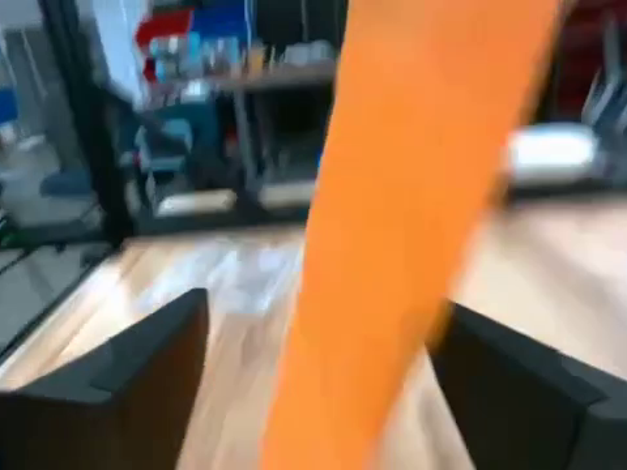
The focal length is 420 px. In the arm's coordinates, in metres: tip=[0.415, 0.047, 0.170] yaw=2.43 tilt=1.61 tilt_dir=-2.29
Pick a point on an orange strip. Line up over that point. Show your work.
Orange strip: pixel (401, 157)
Spot straight below the gripper: below the picture
Offset right in the picture ≈ 0.020 m
Offset up in the picture ≈ -0.011 m (as if seen from straight overhead; perspective puts the point's pixel above the landing spot)
Picture right, in the arm's axes = (cos(yaw), sin(yaw)) = (cos(2.43), sin(2.43)) = (-0.757, 0.653)
Picture up, in the arm's axes = (-sin(yaw), cos(yaw)) = (-0.653, -0.757)
Move = offset right × picture right + offset up × picture up = 0.020 × (-0.757, 0.653) + (-0.011) × (-0.653, -0.757) = (-0.008, 0.021) m
Target = tip + move = (0.415, 0.047) + (-0.008, 0.021) = (0.407, 0.068) m
Length of the move = √((-0.008)² + 0.021²) = 0.022 m
Lined up already (within 0.02 m)? 0.022 ≥ 0.02, so no
